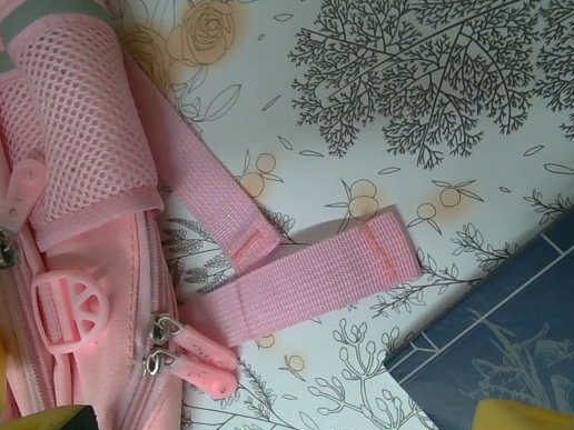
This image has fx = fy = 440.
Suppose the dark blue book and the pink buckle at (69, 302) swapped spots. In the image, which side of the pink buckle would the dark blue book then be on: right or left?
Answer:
left
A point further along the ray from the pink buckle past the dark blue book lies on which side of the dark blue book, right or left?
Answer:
right
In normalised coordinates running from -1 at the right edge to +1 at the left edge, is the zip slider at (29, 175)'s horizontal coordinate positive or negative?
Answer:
positive
